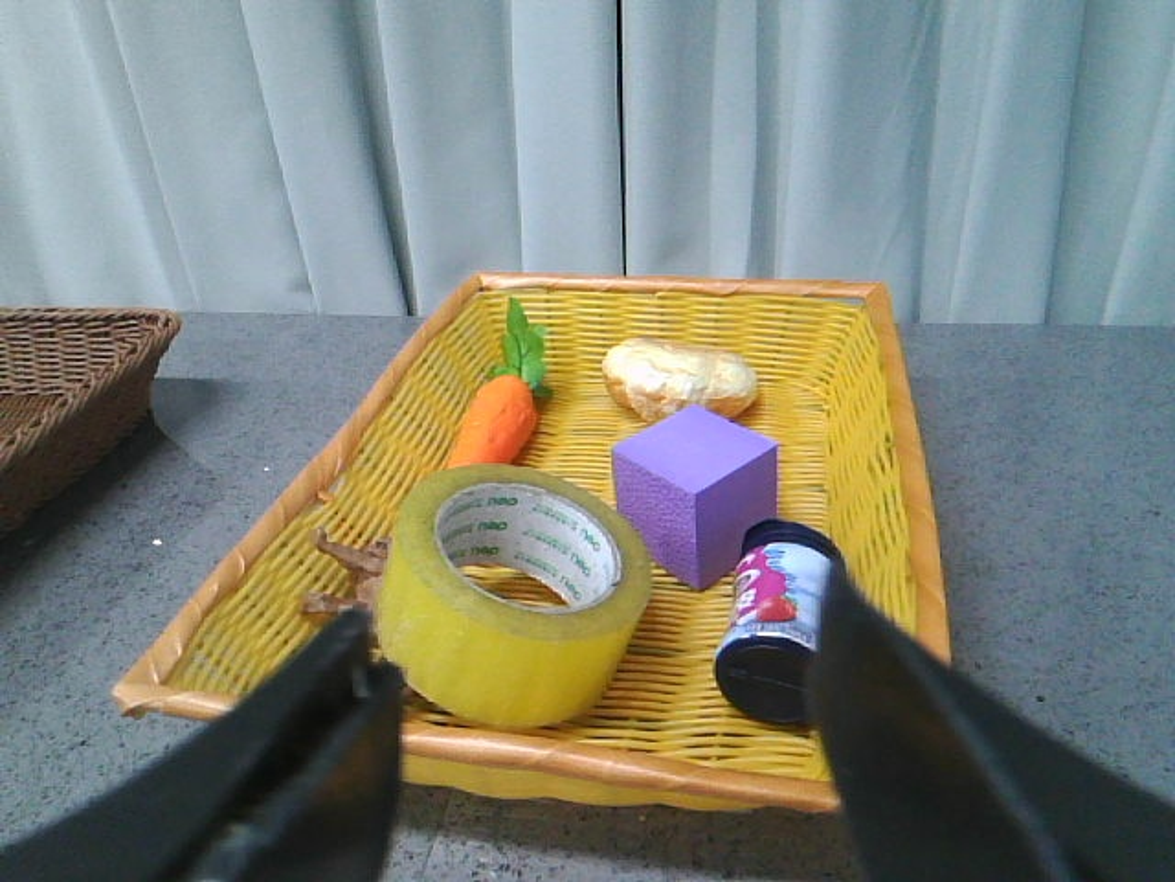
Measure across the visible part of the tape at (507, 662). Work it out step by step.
Actual span ~ 9.8 cm
Edge pixels: (392, 558), (629, 637)
Apparent span = sqrt((629 - 392)**2 + (637 - 558)**2) = 250 px
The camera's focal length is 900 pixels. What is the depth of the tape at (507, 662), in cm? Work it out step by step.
Distance = focal length * actual span / apparent span = 900 * 9.8 / 250 = 35.3 cm
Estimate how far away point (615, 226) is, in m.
0.737
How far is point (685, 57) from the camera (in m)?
0.665
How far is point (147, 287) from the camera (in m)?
0.842
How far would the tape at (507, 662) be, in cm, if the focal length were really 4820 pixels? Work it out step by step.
Distance = focal length * actual span / apparent span = 4820 * 9.8 / 250 = 188.9 cm
